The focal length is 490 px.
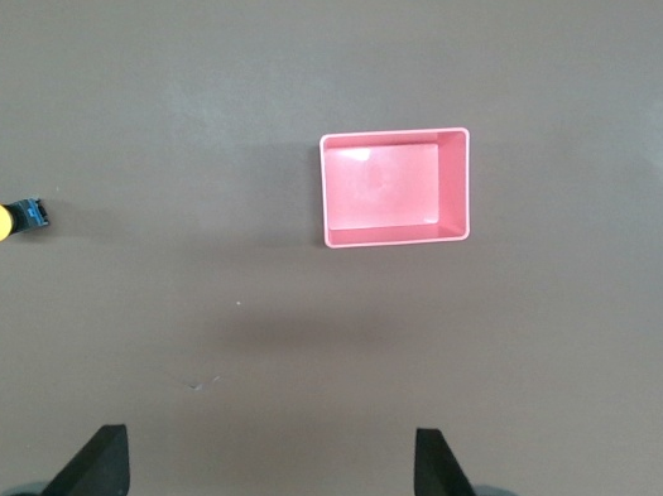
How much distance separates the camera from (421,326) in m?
0.579

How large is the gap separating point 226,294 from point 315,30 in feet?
0.988

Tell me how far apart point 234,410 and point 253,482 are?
0.098 m

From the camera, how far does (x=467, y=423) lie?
60.2cm

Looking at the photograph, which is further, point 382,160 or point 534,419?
point 534,419

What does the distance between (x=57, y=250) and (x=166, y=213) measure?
0.127m

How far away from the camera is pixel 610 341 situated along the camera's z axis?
60.7 cm

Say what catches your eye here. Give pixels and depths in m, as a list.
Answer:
- pink-red box (395, 189): 0.553 m

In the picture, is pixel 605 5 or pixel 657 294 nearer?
pixel 605 5

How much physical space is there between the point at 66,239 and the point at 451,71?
0.459 m

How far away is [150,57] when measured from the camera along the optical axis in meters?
0.506

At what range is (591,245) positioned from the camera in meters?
0.587

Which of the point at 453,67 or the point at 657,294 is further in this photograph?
the point at 657,294

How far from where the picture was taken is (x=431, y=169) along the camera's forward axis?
55.4 cm

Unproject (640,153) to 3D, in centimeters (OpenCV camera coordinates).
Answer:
(35.5, -10.8, 57.7)

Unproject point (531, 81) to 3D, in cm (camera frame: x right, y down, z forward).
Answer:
(21.9, -18.4, 55.2)

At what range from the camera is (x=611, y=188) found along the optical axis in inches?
22.82

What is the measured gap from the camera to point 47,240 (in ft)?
1.705
